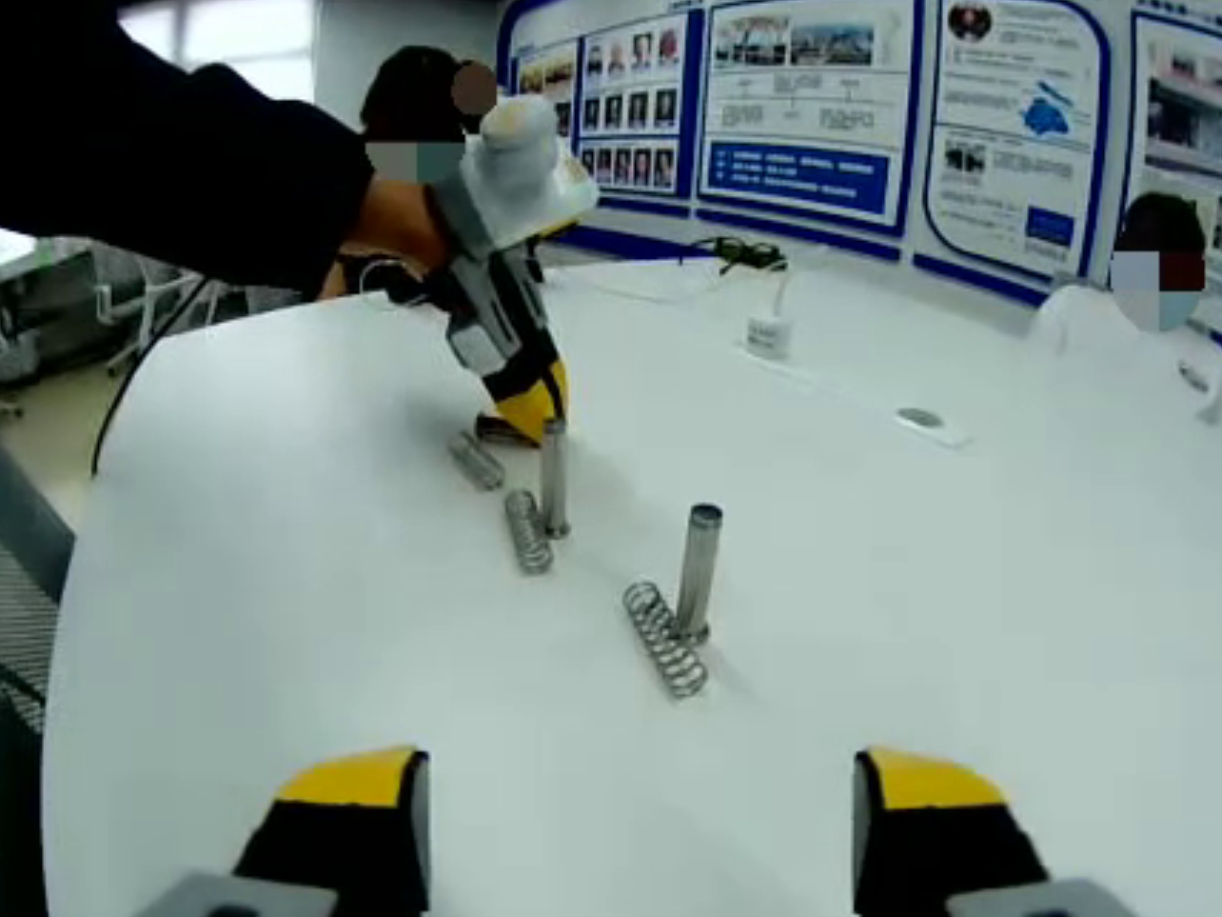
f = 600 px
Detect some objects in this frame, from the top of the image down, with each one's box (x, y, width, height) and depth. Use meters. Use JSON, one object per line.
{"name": "small white bottle", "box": [745, 269, 49, 94], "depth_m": 0.544}
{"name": "silver metal rod", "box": [540, 420, 31, 120], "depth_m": 0.278}
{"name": "metal spring", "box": [448, 431, 57, 60], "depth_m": 0.328}
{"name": "metal spring", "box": [505, 488, 49, 86], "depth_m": 0.265}
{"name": "silver metal rod", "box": [674, 503, 48, 143], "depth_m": 0.224}
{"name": "metal spring", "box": [622, 580, 86, 120], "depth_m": 0.205}

